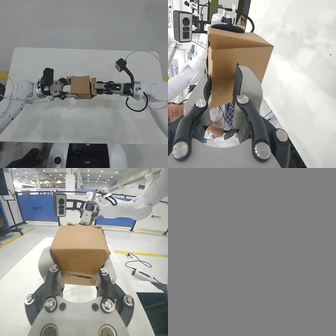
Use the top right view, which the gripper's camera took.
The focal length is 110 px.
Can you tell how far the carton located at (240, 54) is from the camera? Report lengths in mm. 123 mm
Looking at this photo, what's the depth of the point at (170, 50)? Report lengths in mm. 5332 mm
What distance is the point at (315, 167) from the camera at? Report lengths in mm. 304 mm
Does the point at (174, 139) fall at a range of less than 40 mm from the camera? no
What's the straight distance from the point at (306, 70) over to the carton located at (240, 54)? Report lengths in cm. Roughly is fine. 24 cm
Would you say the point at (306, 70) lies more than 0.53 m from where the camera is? no
